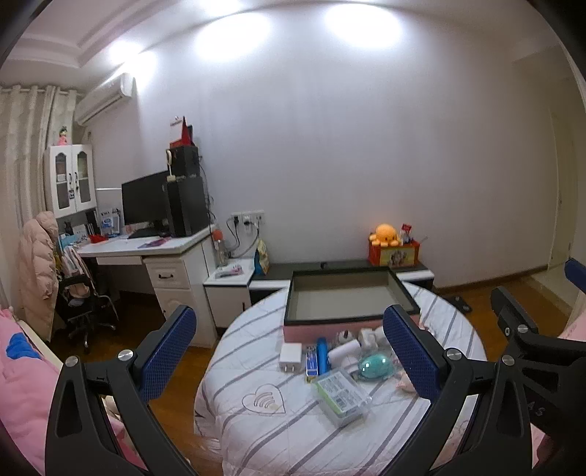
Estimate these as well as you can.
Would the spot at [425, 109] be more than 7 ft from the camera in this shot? no
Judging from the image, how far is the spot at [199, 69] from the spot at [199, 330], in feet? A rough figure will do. 6
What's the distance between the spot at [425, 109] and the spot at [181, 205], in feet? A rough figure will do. 6
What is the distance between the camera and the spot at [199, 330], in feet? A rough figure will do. 4
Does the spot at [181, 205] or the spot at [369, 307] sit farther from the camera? spot at [181, 205]
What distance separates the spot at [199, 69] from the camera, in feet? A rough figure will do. 4
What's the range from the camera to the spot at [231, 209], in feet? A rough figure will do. 5
